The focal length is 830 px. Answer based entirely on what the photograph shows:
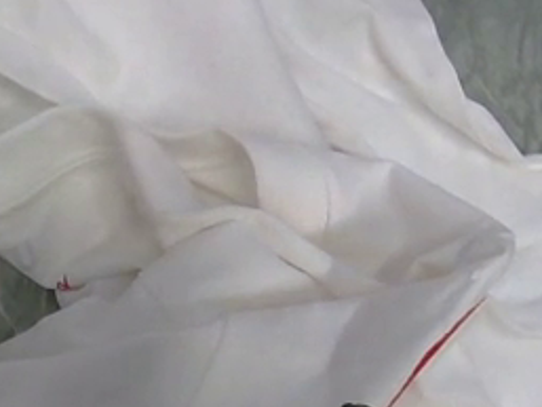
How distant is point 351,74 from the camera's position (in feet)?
1.21

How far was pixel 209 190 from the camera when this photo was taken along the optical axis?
28.2cm

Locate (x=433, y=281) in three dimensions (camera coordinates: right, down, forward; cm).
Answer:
(4.5, 2.2, 23.9)

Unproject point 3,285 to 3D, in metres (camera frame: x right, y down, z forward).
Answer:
(-0.096, 0.029, 0.285)

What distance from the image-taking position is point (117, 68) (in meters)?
0.31

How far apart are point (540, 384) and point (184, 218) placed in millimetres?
194

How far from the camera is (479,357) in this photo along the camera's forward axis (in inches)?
13.89

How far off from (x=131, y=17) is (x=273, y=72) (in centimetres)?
5.6

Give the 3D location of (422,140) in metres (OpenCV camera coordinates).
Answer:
(0.064, -0.026, 0.378)

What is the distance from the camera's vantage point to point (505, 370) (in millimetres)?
360

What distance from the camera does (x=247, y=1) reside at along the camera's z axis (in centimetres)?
31.9

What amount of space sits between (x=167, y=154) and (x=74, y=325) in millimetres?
64

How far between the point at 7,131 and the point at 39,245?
0.04m

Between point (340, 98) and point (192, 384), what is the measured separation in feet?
0.58

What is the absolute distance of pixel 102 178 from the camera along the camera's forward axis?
290 mm

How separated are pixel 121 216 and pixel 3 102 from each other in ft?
0.20

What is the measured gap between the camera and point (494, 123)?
15.23 inches

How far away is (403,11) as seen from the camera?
37.6cm
